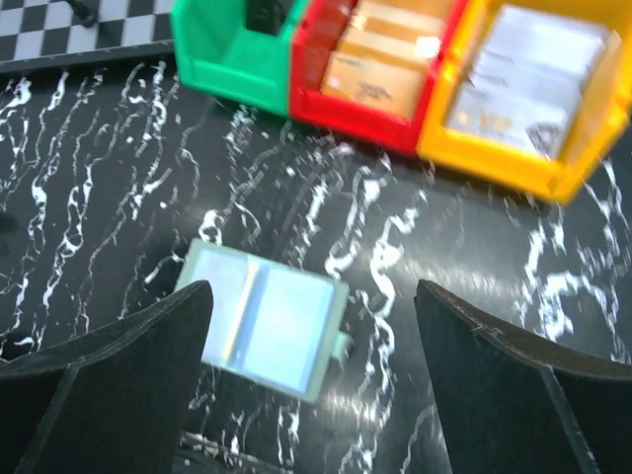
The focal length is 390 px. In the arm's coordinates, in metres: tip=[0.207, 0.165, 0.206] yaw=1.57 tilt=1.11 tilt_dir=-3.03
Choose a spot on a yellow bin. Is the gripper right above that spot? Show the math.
Yellow bin: pixel (599, 123)
Going straight down, the gripper lands at: (364, 314)
Gap right in the image ≈ 0.168 m
Gap up in the image ≈ 0.120 m
Image right, in the arm's axes = (cos(yaw), sin(yaw)) = (cos(1.57), sin(1.57)) = (0.001, 1.000)
Image up, in the arm's axes = (-sin(yaw), cos(yaw)) = (-1.000, 0.001)
Move = gap right · image right + gap up · image up = 0.168 · (0.001, 1.000) + 0.120 · (-1.000, 0.001) = (-0.120, 0.168) m
Goal = tip + move = (0.207, 0.165) + (-0.120, 0.168) = (0.087, 0.333) m
Distance to move = √((-0.120)² + 0.168²) = 0.206 m
Lined up (within 0.02 m)? 0.206 ≥ 0.02, so no
